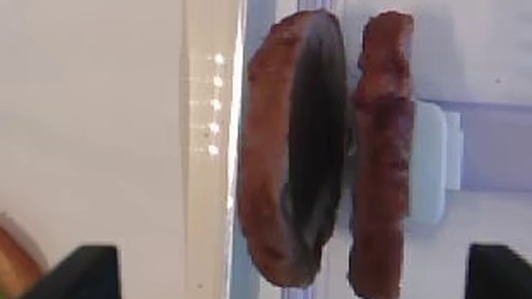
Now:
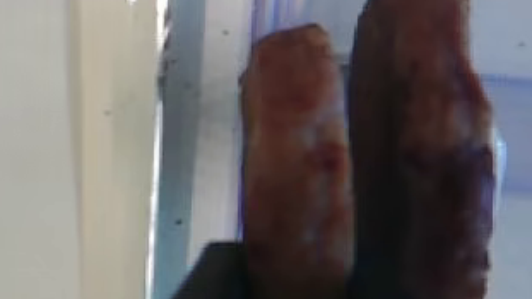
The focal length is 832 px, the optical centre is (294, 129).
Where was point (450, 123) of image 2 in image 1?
[381, 83]
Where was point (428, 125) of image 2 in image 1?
[369, 86]
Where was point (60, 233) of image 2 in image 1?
[172, 222]
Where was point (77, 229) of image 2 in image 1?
[184, 219]
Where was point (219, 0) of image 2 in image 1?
hidden
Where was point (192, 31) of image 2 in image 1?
hidden
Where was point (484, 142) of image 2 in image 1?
[402, 94]
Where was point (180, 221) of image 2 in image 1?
hidden
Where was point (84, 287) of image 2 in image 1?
[188, 263]
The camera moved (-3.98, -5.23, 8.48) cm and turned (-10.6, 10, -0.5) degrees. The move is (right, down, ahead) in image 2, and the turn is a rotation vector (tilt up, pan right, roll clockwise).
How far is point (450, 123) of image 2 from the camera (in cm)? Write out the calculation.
Same point in image 1: (381, 83)
Lens distortion: small
Corrected for the turn = (381, 83) rotated by (10.6, -10, 0.5) degrees = (236, -75)
Disparity in x = 236 - 450 = -214 px
Pixels from centre = 236 - 294 = -58 px
Depth = (focal length * move right - pixels from centre * move ahead) / disparity = (832 * (-3.98) - (-58) * 8.48) / (-214) = (-3311.36 - (-491.84)) / (-214) = -2819.52 / (-214) = 13.2 cm
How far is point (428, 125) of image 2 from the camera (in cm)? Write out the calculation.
Same point in image 1: (369, 86)
Lens distortion: small
Corrected for the turn = (369, 86) rotated by (10.6, -10, 0.5) degrees = (224, -72)
Disparity in x = 224 - 428 = -204 px
Pixels from centre = 224 - 294 = -70 px
Depth = (focal length * move right - pixels from centre * move ahead) / disparity = (832 * (-3.98) - (-70) * 8.48) / (-204) = (-3311.36 - (-593.6)) / (-204) = -2717.76 / (-204) = 13.3 cm
